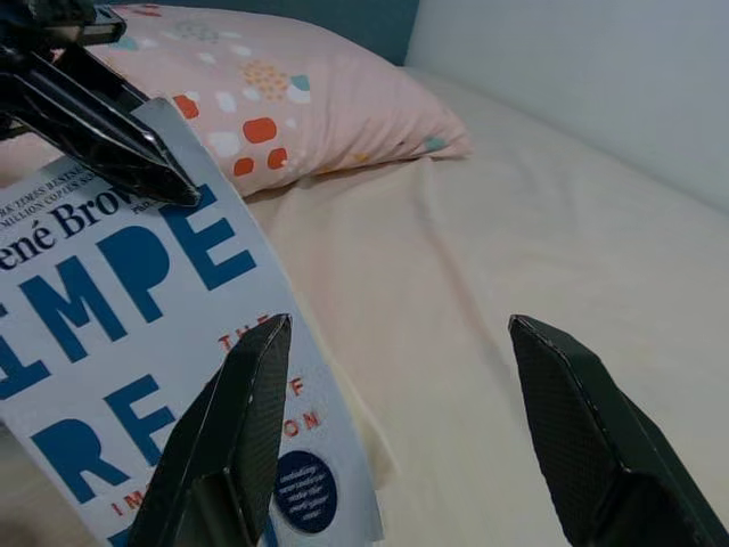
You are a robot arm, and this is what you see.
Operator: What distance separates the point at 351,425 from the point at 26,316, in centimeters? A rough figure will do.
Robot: ~15 cm
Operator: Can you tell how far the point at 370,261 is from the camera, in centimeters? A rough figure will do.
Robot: ~45 cm
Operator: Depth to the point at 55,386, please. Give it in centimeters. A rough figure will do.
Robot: ~20 cm
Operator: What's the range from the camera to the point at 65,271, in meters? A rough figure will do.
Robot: ~0.19 m
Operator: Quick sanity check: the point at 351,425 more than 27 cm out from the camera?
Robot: No
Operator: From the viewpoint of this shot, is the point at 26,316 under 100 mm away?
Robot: No
